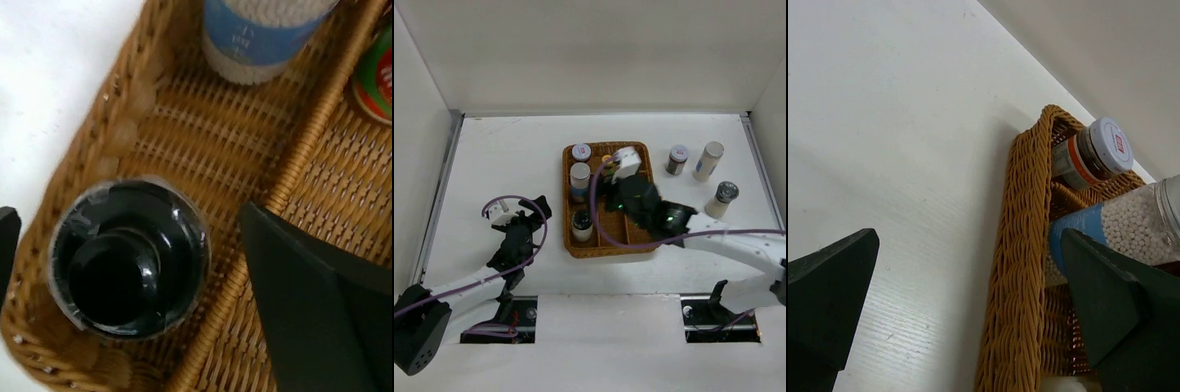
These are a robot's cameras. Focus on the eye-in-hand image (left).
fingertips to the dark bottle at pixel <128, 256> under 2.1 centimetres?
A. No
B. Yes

A. No

